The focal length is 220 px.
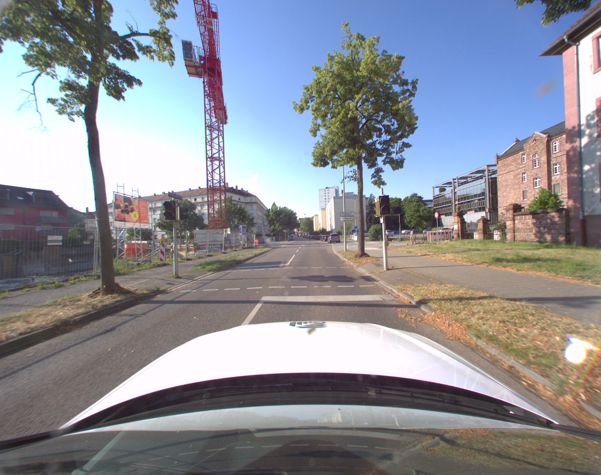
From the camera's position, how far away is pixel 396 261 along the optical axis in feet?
35.3

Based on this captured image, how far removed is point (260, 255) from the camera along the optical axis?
19.4m

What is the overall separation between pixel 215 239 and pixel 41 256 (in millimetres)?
31721

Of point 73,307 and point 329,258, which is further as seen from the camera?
point 329,258

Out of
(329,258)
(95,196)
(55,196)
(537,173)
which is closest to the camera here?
(95,196)

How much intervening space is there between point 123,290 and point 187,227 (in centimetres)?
4424

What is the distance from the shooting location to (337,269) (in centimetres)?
1015

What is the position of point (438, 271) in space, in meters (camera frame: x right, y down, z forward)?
(4.50, 1.18, 7.59)

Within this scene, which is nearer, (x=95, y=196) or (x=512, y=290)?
(x=512, y=290)

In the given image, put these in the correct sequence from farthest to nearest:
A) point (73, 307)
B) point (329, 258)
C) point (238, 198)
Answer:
point (238, 198)
point (329, 258)
point (73, 307)

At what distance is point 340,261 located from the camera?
13.3 metres

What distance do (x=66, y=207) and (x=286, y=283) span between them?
6686 centimetres

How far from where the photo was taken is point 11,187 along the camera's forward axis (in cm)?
4537

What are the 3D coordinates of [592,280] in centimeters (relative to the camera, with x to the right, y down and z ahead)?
(660, 100, 515)

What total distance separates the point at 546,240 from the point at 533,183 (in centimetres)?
4475

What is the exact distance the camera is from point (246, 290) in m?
6.69

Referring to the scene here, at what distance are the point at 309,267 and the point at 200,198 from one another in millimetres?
73470

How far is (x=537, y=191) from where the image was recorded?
44504mm

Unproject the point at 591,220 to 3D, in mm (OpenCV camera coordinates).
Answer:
(15408, -840, 12072)

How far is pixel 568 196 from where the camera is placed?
514 inches

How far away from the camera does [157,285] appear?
7339mm

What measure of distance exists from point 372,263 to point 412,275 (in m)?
3.48

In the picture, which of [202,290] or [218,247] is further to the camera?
[218,247]
